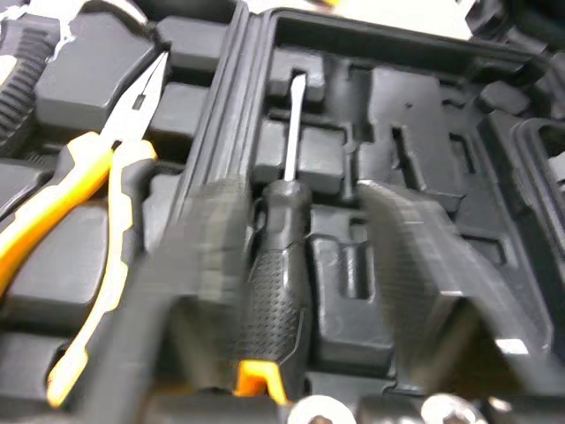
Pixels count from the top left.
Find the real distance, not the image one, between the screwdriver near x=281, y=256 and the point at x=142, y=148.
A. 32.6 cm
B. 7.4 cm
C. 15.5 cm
B.
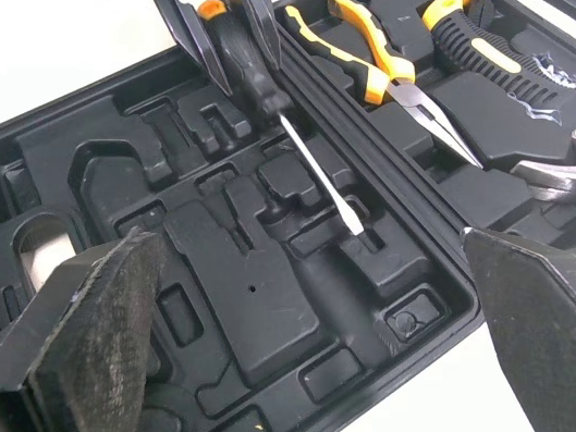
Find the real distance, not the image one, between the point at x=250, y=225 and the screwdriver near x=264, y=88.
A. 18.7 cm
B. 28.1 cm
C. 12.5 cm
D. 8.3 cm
D.
